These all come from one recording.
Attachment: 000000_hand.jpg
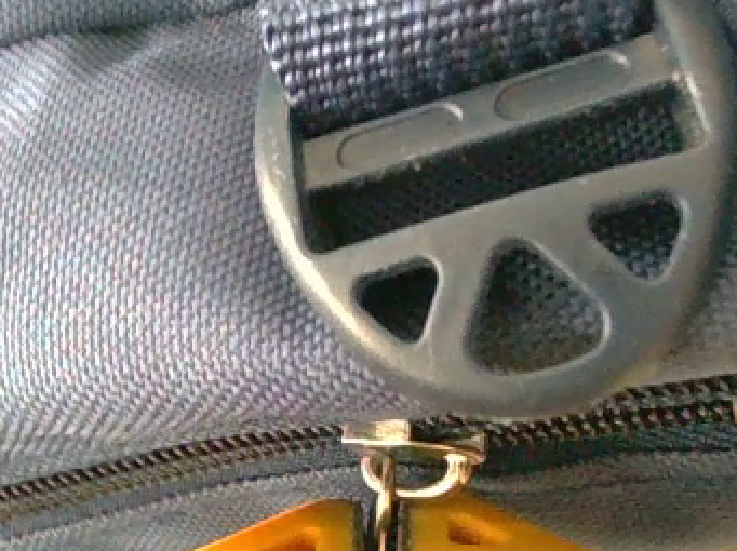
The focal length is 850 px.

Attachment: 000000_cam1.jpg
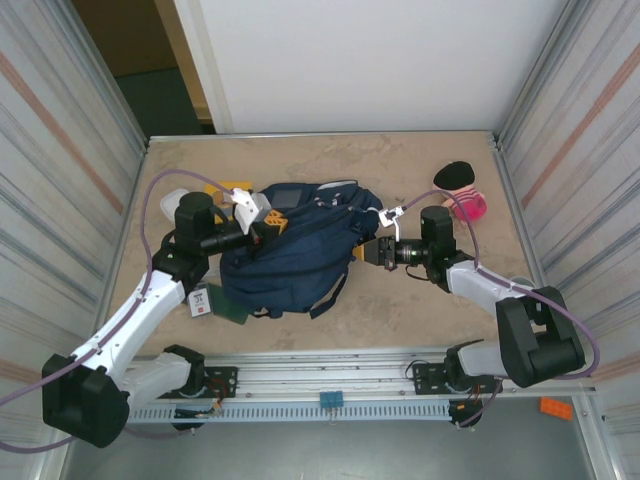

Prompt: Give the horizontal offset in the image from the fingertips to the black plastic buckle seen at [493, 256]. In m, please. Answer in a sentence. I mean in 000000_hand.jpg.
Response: The left/right displacement of the black plastic buckle seen at [493, 256] relative to the tool tip is 0.008 m to the right.

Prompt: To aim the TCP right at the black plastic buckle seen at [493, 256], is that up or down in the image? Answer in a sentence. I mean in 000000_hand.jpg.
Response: Judging by the wrist camera, the tool tip reaches alignment with the black plastic buckle seen at [493, 256] by moving up.

